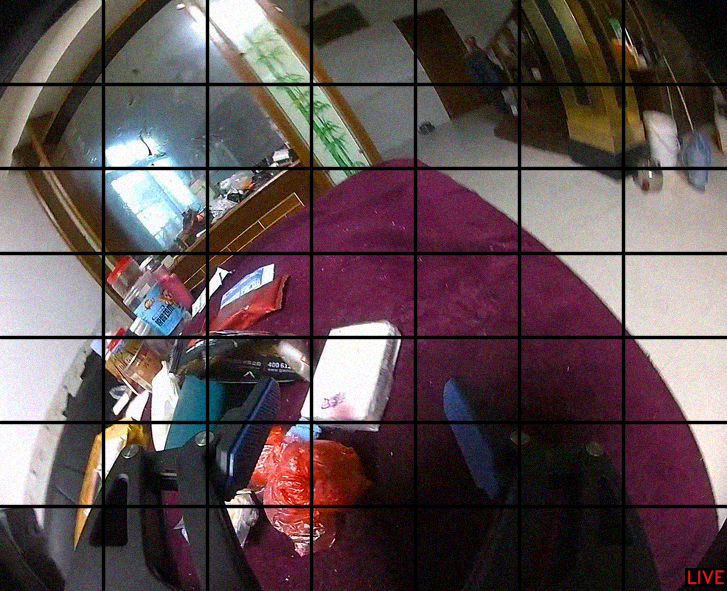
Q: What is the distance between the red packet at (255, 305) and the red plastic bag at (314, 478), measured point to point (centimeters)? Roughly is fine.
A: around 28 cm
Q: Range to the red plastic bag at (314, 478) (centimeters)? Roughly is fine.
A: around 13 cm
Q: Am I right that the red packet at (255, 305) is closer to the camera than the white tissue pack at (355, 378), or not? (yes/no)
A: no
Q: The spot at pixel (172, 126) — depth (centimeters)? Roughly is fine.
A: around 92 cm
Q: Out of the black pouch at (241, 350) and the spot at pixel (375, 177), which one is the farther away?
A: the spot at pixel (375, 177)
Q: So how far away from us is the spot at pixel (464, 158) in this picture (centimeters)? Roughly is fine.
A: around 233 cm
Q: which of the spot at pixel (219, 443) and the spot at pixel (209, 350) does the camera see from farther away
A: the spot at pixel (209, 350)
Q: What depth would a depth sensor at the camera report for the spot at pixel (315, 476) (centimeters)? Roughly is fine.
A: around 13 cm
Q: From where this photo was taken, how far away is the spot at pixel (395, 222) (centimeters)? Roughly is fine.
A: around 35 cm
